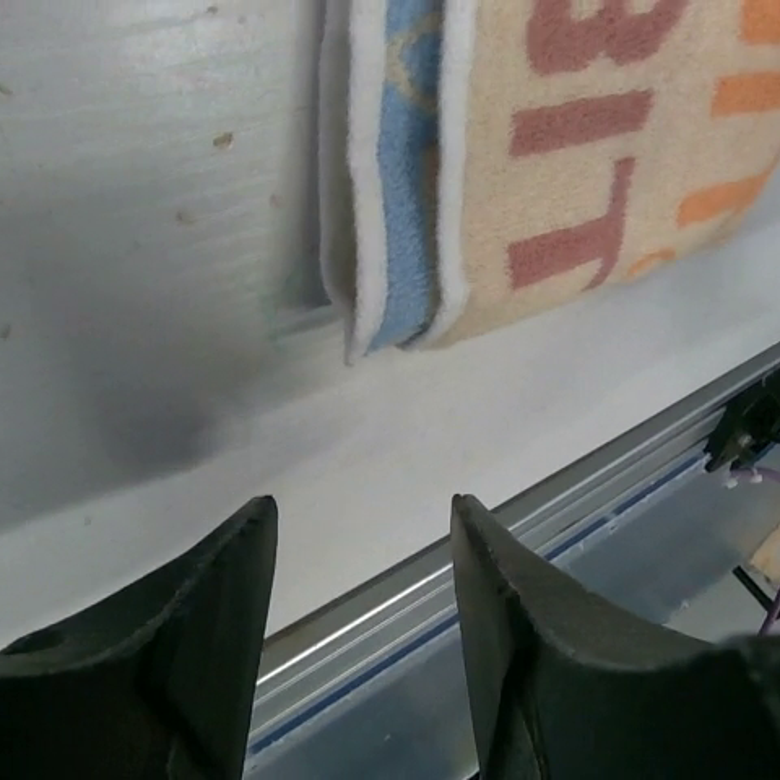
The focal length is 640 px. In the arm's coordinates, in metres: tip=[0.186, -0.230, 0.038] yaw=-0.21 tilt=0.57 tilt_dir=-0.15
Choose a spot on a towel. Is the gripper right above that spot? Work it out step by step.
Towel: at (395, 33)
Going straight down, the gripper lands at: (302, 413)
Offset right in the image ≈ 0.020 m
Offset up in the image ≈ 0.091 m
Image right, in the arm's axes = (cos(yaw), sin(yaw)) = (cos(-0.21), sin(-0.21)) = (0.978, -0.208)
Image up, in the arm's axes = (-sin(yaw), cos(yaw)) = (0.208, 0.978)
Move = offset right * image right + offset up * image up = 0.020 * (0.978, -0.208) + 0.091 * (0.208, 0.978) = (0.038, 0.085) m
New position = tip + move = (0.186, -0.230) + (0.038, 0.085) = (0.224, -0.145) m
Length of the move = sqrt(0.038^2 + 0.085^2) = 0.093 m
Lined up (within 0.02 m)? 0.093 >= 0.02, so no
